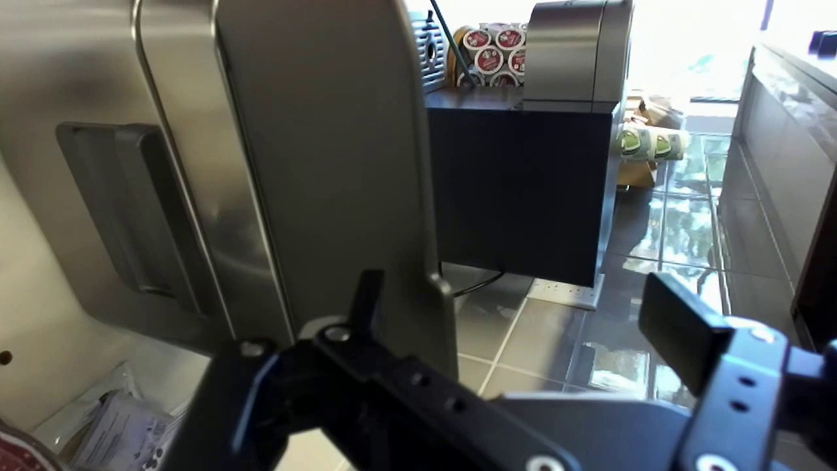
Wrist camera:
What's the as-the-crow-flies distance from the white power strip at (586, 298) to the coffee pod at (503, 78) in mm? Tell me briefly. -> My estimate is 422 mm.
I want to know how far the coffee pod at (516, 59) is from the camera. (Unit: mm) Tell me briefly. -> It's about 815 mm away.
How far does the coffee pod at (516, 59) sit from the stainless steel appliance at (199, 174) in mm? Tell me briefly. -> Looks like 699 mm.
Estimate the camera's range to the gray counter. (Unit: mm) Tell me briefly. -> It's about 1043 mm away.
